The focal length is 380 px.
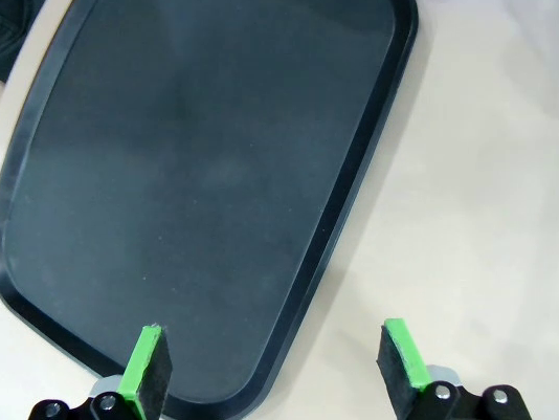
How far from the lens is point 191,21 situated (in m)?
0.24

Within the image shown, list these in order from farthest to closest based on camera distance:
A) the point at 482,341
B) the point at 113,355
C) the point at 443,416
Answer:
the point at 113,355, the point at 482,341, the point at 443,416

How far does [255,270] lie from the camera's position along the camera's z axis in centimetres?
22.7

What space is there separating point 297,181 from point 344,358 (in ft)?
0.37

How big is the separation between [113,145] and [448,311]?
0.814ft

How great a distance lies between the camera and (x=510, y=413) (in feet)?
0.26

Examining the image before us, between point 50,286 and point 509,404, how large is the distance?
0.973 feet

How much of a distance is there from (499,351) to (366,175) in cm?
14.3

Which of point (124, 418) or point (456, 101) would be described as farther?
point (456, 101)

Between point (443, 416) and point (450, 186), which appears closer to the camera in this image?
point (443, 416)

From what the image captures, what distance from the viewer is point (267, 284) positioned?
0.23m

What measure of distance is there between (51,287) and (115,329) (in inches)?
2.62

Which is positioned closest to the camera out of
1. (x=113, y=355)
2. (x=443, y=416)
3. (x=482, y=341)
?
(x=443, y=416)

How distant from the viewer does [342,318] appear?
22.1 centimetres

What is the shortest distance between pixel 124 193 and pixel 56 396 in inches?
7.35

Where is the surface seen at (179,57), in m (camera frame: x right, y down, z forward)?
(-0.069, -0.107, 0.244)

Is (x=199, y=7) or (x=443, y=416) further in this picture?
(x=199, y=7)

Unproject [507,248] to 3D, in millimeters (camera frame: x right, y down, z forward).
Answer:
(141, 23, 206)

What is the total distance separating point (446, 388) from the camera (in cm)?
9.2

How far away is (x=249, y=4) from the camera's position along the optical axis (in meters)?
0.24

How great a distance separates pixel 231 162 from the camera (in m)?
0.23

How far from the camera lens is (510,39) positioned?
210mm

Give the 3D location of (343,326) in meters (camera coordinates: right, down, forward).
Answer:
(0.039, 0.070, 0.220)
